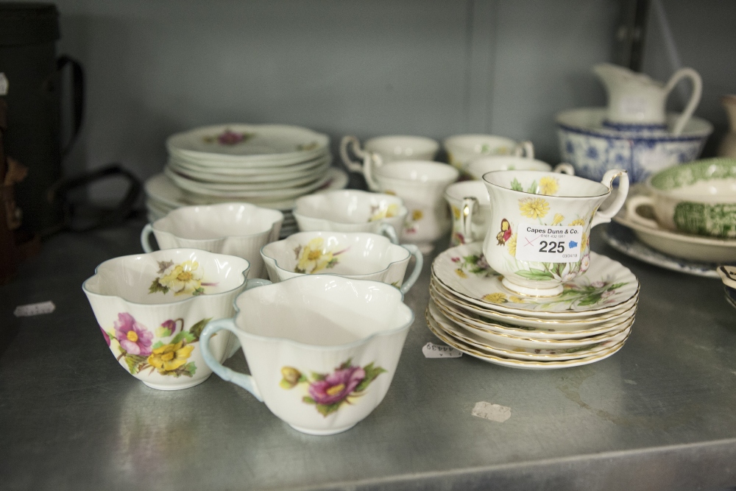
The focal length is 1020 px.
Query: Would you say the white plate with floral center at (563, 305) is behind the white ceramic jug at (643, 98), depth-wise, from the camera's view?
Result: no
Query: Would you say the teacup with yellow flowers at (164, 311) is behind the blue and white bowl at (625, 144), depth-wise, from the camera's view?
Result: no
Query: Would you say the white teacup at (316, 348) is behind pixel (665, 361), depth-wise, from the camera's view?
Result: no
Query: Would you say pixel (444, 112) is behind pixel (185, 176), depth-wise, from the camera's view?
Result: yes
